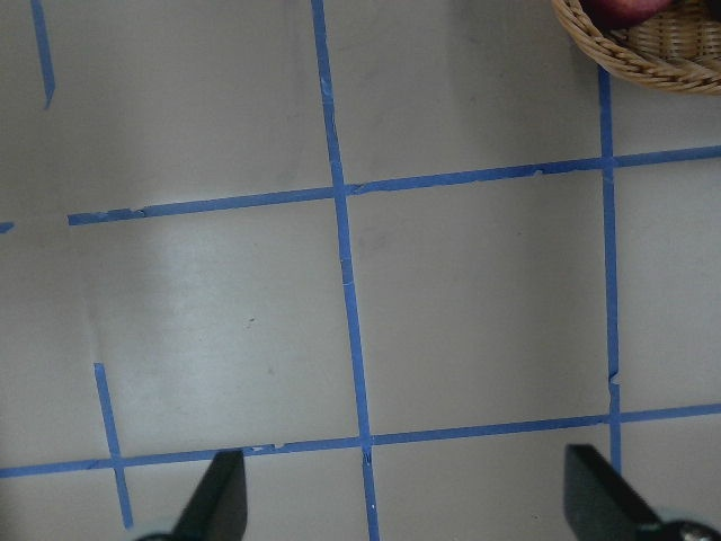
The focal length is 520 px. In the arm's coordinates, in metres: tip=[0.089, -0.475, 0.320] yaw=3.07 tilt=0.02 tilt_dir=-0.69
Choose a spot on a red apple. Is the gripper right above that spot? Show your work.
Red apple: pixel (620, 19)
Spot straight below the gripper: (385, 302)
Offset right in the image ≈ 0.178 m
Offset up in the image ≈ 0.219 m
Image right, in the arm's axes = (cos(yaw), sin(yaw)) = (cos(3.07), sin(3.07)) = (-0.997, 0.072)
Image up, in the arm's axes = (-sin(yaw), cos(yaw)) = (-0.072, -0.997)
Move = offset right · image right + offset up · image up = 0.178 · (-0.997, 0.072) + 0.219 · (-0.072, -0.997) = (-0.193, -0.206) m
Target = tip + move = (0.089, -0.475) + (-0.193, -0.206) = (-0.104, -0.681) m
Length of the move = √((-0.193)² + (-0.206)²) = 0.282 m
Lined up (within 0.02 m)? 0.282 ≥ 0.02, so no
